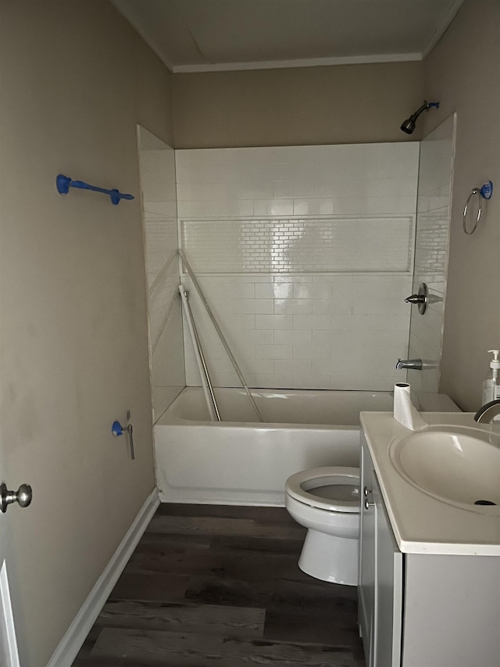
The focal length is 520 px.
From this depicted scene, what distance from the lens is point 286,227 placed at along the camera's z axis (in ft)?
11.1

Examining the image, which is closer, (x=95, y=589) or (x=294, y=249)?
(x=95, y=589)

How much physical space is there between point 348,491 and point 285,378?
4.06ft

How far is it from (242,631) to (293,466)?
1.01 m

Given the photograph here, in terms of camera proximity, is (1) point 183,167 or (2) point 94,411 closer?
(2) point 94,411

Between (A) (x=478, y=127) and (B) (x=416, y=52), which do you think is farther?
(B) (x=416, y=52)

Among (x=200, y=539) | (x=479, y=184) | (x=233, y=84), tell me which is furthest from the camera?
(x=233, y=84)

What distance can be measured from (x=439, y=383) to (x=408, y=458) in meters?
1.20

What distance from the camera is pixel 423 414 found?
5.92ft

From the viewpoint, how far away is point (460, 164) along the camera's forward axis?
2.34 m

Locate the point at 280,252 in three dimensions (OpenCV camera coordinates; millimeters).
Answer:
(201, -523, 3410)

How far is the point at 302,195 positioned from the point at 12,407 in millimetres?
2339

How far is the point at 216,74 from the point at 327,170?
921mm

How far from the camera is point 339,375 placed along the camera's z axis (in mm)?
3525

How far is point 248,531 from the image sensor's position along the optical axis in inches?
107

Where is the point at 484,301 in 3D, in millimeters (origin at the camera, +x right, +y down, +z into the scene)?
(909, -124, 2031)

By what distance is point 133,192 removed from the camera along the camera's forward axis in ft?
8.50

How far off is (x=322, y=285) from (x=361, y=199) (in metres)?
0.58

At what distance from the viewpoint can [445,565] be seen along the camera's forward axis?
1.07 metres

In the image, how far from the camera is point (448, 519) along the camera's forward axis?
1.13 metres

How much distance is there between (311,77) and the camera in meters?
3.23

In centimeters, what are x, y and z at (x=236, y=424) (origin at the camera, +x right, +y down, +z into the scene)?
(-8, 51, 294)

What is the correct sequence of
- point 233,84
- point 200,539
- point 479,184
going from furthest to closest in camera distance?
point 233,84 > point 200,539 > point 479,184
